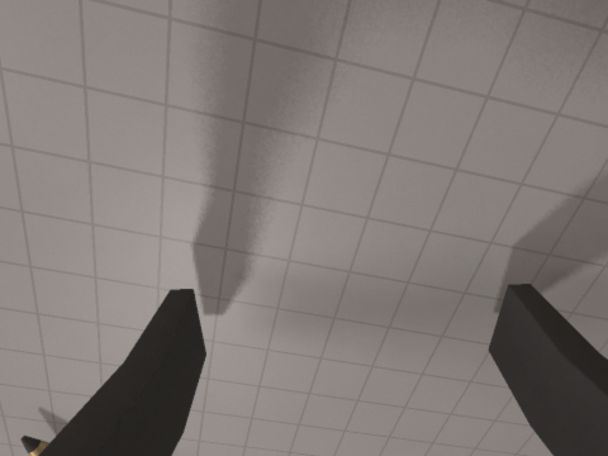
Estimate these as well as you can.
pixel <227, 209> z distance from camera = 8.9 centimetres.
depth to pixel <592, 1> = 6.8 centimetres.
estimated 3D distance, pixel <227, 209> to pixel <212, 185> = 0.7 centimetres.
